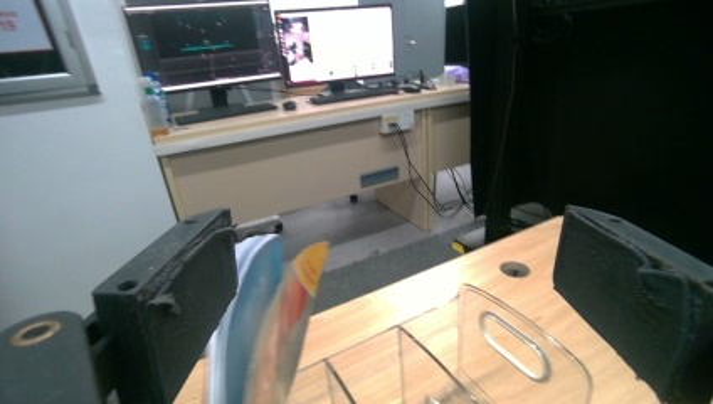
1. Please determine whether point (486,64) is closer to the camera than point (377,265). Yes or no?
yes
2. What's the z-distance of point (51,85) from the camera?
~1.11 m
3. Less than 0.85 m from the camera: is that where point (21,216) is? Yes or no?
no
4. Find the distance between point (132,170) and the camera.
~1.29 m
